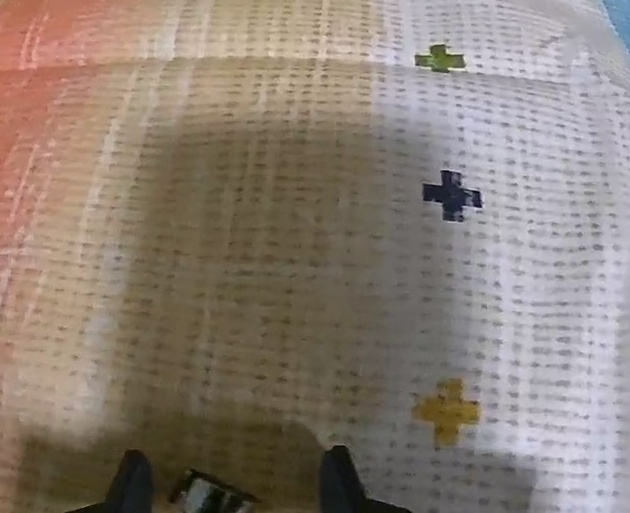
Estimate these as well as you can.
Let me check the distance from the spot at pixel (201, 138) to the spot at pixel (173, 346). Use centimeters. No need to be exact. 6 centimeters.
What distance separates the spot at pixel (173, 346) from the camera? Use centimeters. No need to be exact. 13 centimeters.
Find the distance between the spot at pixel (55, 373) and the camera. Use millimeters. 124 millimeters.
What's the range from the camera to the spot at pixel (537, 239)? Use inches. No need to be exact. 5 inches.
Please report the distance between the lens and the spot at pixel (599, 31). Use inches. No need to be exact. 7 inches.
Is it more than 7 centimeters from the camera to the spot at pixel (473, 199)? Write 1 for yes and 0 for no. 1
